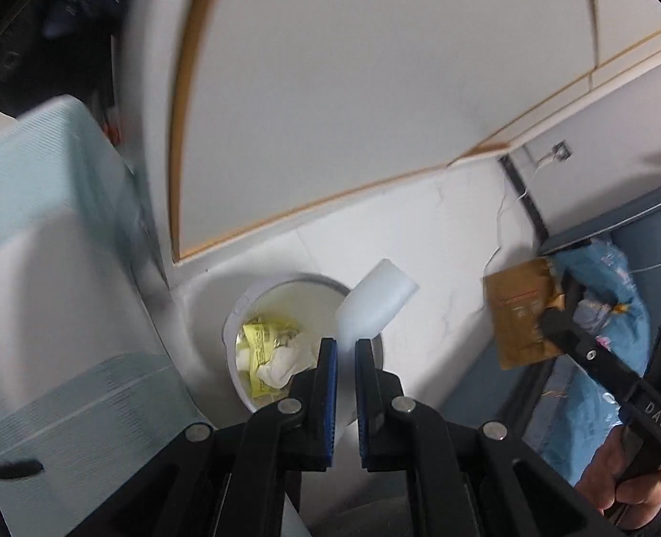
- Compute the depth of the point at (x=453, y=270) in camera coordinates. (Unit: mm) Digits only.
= 829
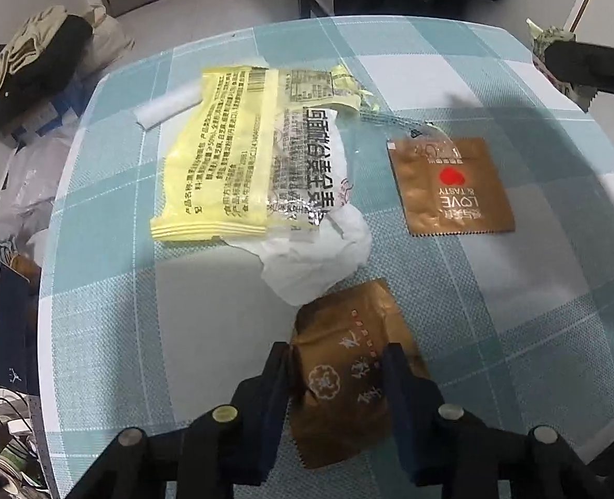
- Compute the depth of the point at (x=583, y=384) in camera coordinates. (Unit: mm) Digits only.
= 103
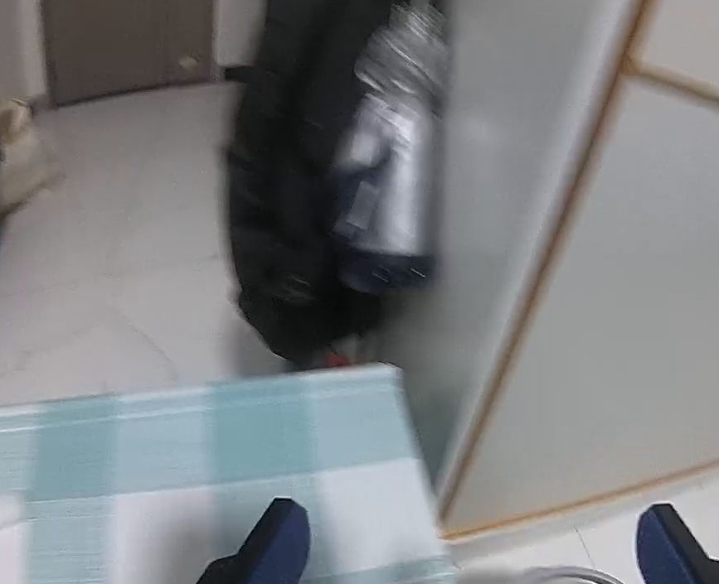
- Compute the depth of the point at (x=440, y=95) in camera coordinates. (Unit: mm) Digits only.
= 363
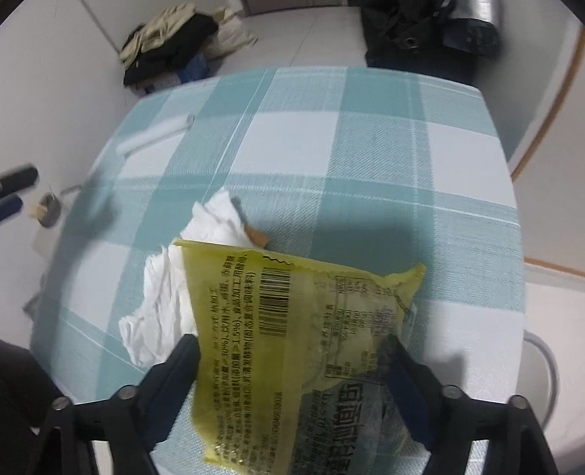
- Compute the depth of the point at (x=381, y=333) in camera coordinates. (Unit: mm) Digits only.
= 91
